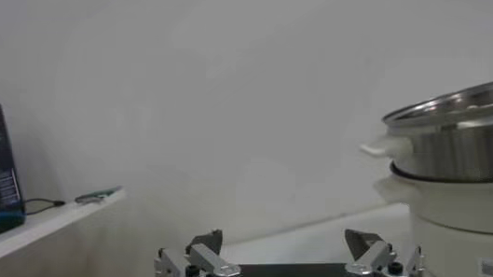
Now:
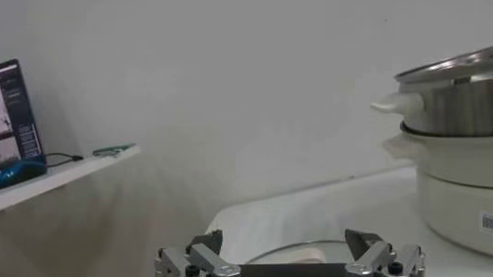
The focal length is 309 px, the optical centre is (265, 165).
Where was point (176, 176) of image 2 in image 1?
[164, 218]
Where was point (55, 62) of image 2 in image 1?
[39, 106]
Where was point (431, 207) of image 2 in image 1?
[428, 250]
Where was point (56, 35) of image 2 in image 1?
[41, 80]
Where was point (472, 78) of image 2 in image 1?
[459, 125]
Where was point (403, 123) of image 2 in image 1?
[394, 165]
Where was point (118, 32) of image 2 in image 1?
[105, 75]
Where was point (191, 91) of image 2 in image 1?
[178, 132]
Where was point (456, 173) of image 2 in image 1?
[450, 217]
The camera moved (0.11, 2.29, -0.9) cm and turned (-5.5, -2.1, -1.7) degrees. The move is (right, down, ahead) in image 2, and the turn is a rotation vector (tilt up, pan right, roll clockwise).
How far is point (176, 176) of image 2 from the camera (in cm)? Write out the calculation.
In image 1: (164, 218)
Lens distortion: small
With the camera's turn undone = (164, 218) rotated by (5.5, 2.1, 1.7) degrees = (176, 185)
Disparity in y = 185 - 176 = 9 px, too small to triangulate
Depth ≈ 79.3 cm
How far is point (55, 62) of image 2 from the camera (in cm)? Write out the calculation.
In image 1: (39, 106)
Lens distortion: small
With the camera's turn undone = (39, 106) rotated by (5.5, 2.1, 1.7) degrees = (53, 70)
Disparity in y = 70 - 62 = 8 px, too small to triangulate
Depth ≈ 75.8 cm
